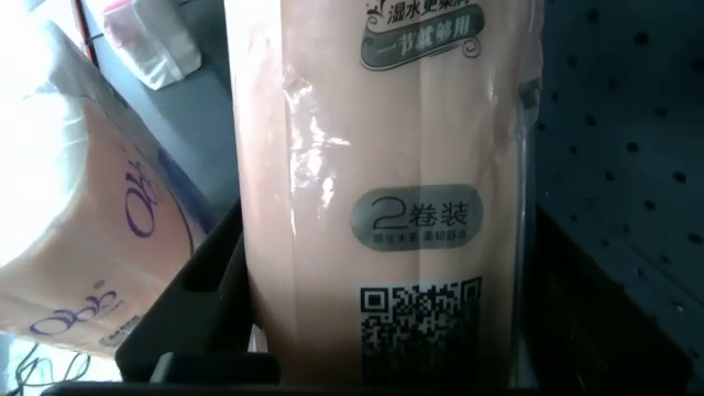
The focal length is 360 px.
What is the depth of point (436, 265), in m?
0.074
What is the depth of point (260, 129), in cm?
7.5
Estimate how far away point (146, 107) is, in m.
0.432
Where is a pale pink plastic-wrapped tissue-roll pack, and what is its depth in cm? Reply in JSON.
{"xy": [387, 86], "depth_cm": 6.8}
